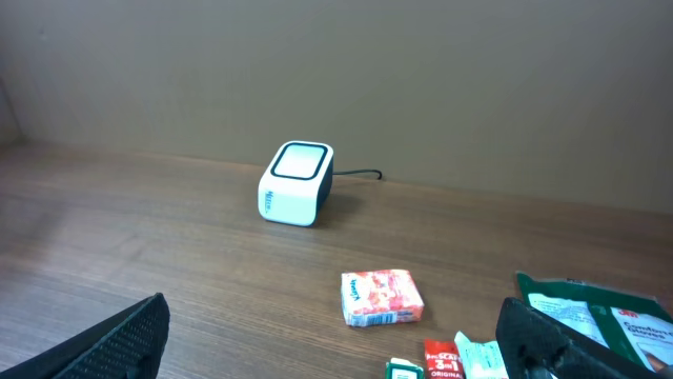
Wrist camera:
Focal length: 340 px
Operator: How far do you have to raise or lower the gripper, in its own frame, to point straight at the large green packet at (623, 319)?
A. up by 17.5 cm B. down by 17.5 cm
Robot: B
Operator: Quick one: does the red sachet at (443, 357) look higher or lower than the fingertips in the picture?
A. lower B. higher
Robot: A
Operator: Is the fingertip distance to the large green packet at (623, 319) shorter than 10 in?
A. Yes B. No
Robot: B
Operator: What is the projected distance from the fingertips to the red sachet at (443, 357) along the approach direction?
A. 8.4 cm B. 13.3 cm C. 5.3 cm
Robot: B
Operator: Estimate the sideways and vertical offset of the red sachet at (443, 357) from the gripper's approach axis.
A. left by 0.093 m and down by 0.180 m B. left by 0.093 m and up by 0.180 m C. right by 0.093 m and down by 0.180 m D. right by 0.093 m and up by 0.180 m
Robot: C
